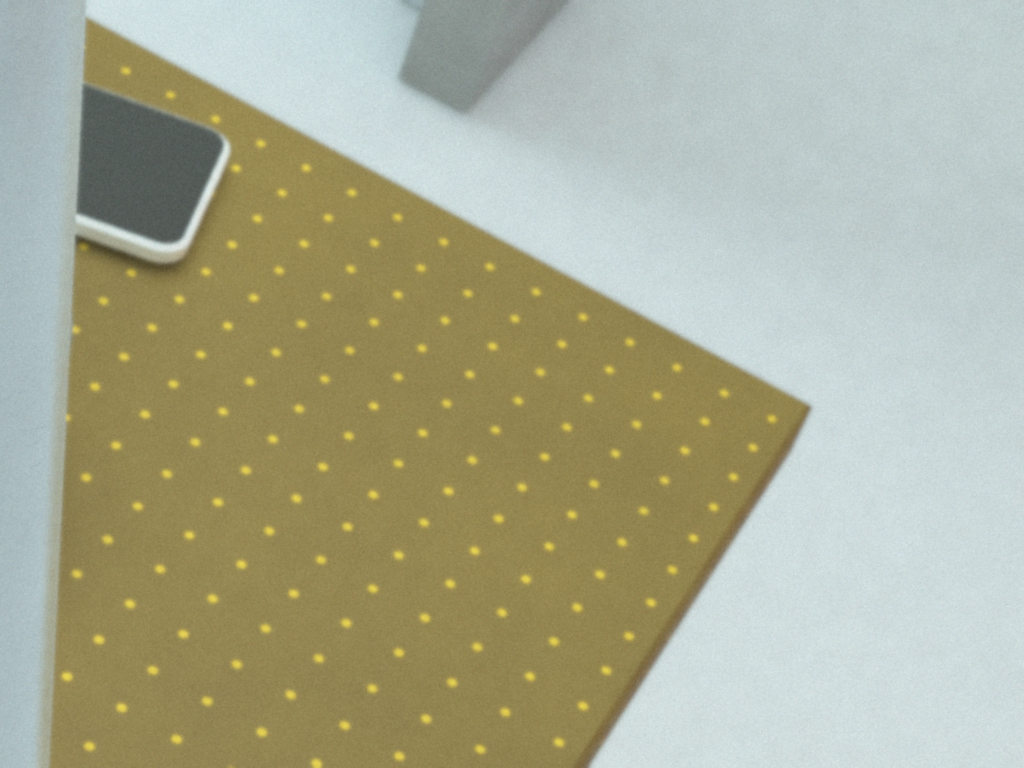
- Of the two, the surface at <60, 86> and the surface at <185, 225>, which is closest to the camera?
A) the surface at <60, 86> B) the surface at <185, 225>
- A
- The surface at <30, 711> and the surface at <182, 180>: which one is nearer to the camera?
A) the surface at <30, 711> B) the surface at <182, 180>
- A
- Give me the range from the camera to the surface at <129, 167>.
A) 228.1cm B) 116.6cm
- B
- Need depth of the surface at <64, 767> from the camera.
A) 97.4cm B) 51.1cm C) 26.8cm
- A
- Estimate the camera's range to the surface at <32, 133>.
A) 34.1cm B) 50.0cm
- B
